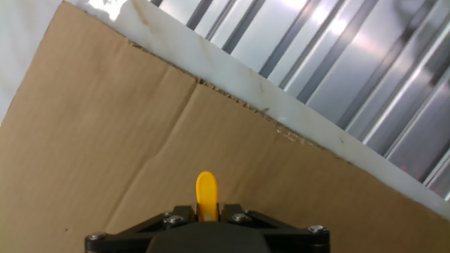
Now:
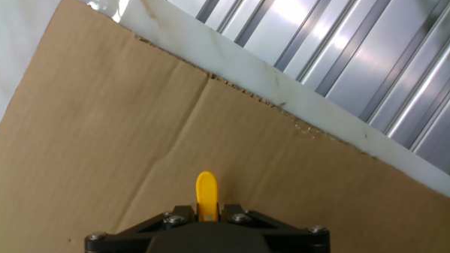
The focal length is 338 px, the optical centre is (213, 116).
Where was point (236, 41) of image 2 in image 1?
[224, 48]
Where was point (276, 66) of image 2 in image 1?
[261, 73]
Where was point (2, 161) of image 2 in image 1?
[5, 156]
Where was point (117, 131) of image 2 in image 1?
[111, 131]
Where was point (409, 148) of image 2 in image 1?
[383, 154]
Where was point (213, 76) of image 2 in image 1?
[201, 81]
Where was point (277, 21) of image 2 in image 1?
[263, 30]
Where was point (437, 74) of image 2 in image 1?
[412, 85]
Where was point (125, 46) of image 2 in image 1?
[119, 51]
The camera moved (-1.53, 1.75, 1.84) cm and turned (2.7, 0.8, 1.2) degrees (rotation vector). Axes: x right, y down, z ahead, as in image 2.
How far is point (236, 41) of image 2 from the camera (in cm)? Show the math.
Same point in image 1: (224, 48)
Lens distortion: small
Without the rotation = (224, 48) rotated by (-2.7, -0.8, -1.2) degrees = (218, 64)
Disparity in y = 64 - 41 = 23 px
Pixels from centre = 64 - 116 = -52 px
Depth = (focal length · move down - pixels from centre · move ahead) / disparity = (338 · 1.75 - (-52) · 1.84) / 23 = (591.5 - (-95.68)) / 23 = 687.18 / 23 = 29.9 cm
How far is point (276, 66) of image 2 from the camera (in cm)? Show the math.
Same point in image 1: (261, 73)
Lens distortion: small
Without the rotation = (261, 73) rotated by (-2.7, -0.8, -1.2) degrees = (255, 88)
Disparity in y = 88 - 66 = 22 px
Pixels from centre = 88 - 116 = -28 px
Depth = (focal length · move down - pixels from centre · move ahead) / disparity = (338 · 1.75 - (-28) · 1.84) / 22 = (591.5 - (-51.52)) / 22 = 643.02 / 22 = 29.2 cm
